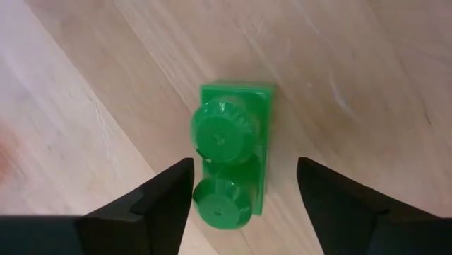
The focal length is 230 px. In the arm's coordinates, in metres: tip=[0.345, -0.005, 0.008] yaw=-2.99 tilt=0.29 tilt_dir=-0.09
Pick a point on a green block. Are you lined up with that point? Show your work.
Green block: at (232, 152)
Where the gripper would land: (249, 169)
Error right in the picture ≈ -0.003 m
Error up in the picture ≈ 0.017 m
Picture right, in the arm's axes = (cos(yaw), sin(yaw)) = (cos(-2.99), sin(-2.99)) = (-0.989, -0.151)
Picture up, in the arm's axes = (-sin(yaw), cos(yaw)) = (0.151, -0.989)
Move = error right × picture right + error up × picture up = -0.003 × (-0.989, -0.151) + 0.017 × (0.151, -0.989) = (0.006, -0.016) m
Target = tip + move = (0.345, -0.005) + (0.006, -0.016) = (0.351, -0.021) m
Length of the move = √(0.006² + (-0.016)²) = 0.017 m
Lined up (within 0.02 m)? 0.017 < 0.02, so yes
